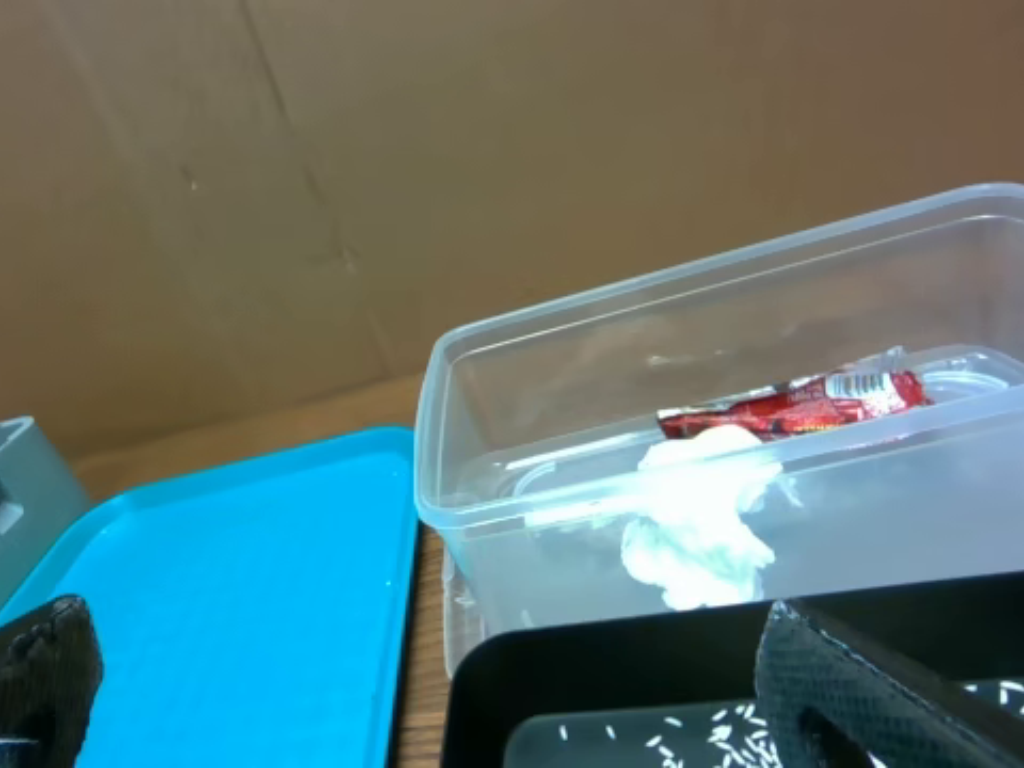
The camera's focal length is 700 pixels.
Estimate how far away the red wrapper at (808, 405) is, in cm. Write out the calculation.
True span ≈ 13.5 cm
Edge pixels: (666, 436), (920, 381)
Apparent span = √((920 - 666)² + (436 - 381)²) = 260 px
Depth = focal length × true span / apparent span = 700 × 13.5 / 260 = 36.3 cm
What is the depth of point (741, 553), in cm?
26.8
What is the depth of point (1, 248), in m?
0.64
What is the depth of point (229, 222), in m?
0.60
